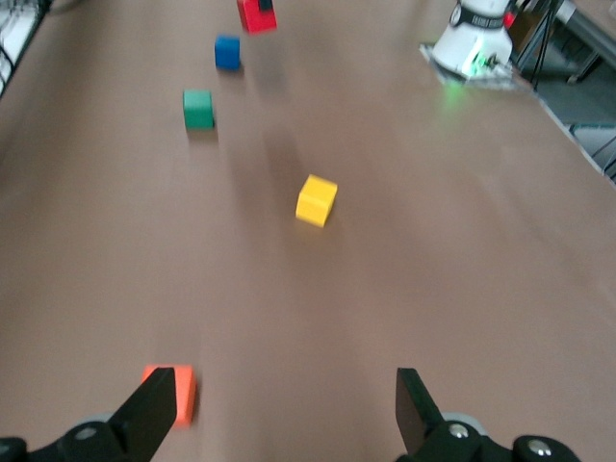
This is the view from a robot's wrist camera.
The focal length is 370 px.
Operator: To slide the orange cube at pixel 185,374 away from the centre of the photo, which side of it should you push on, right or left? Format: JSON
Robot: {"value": "right"}
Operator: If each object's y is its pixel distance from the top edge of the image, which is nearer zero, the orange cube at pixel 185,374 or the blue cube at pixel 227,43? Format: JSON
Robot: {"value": "the blue cube"}
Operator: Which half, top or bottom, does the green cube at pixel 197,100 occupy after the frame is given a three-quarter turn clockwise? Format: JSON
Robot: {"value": "bottom"}
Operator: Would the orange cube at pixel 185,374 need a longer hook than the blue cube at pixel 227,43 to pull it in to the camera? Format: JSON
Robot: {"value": "no"}
